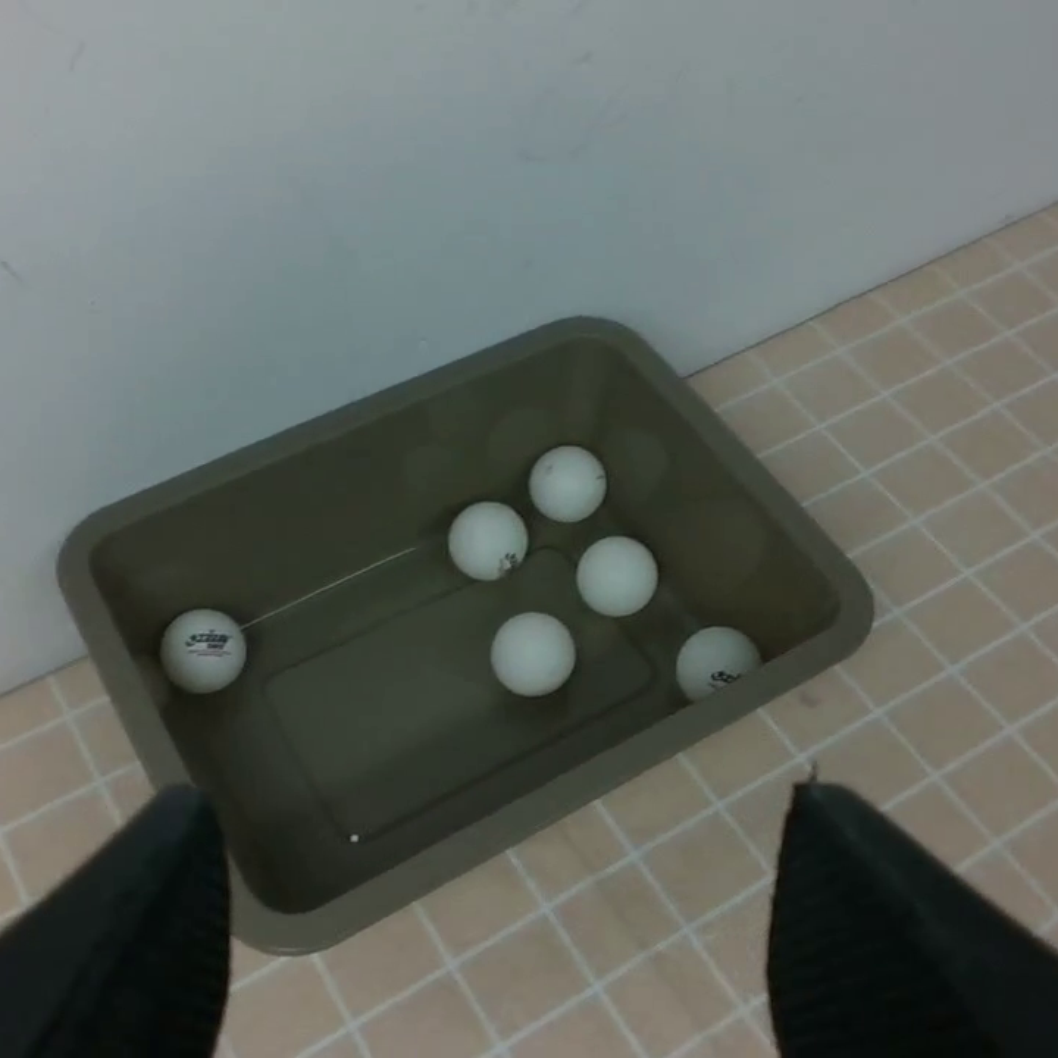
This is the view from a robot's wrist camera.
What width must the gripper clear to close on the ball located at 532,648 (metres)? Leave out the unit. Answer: 0.040
